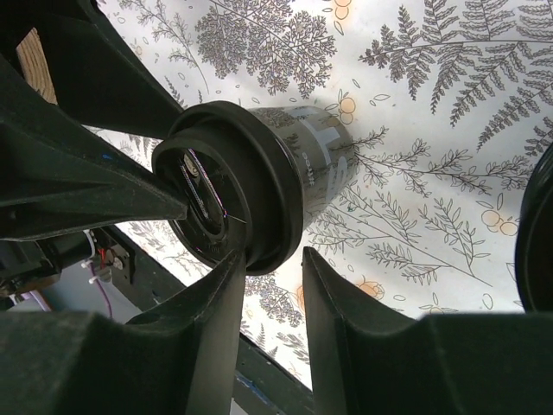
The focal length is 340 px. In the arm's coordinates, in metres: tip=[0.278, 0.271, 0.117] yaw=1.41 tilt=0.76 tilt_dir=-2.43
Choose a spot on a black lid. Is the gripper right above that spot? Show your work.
Black lid: pixel (219, 155)
Going straight down, the gripper lands at: (277, 252)
Offset right in the image ≈ -0.018 m
Offset up in the image ≈ 0.044 m
Image right, in the arm's axes = (cos(yaw), sin(yaw)) = (cos(1.41), sin(1.41)) = (0.160, 0.987)
Image up, in the arm's axes = (-sin(yaw), cos(yaw)) = (-0.987, 0.160)
Move = offset right · image right + offset up · image up = -0.018 · (0.160, 0.987) + 0.044 · (-0.987, 0.160) = (-0.046, -0.011) m
Target = tip + move = (0.278, 0.271) + (-0.046, -0.011) = (0.232, 0.260) m
Distance to move = √((-0.046)² + (-0.011)²) = 0.047 m
Lined up (within 0.02 m)? 0.047 ≥ 0.02, so no
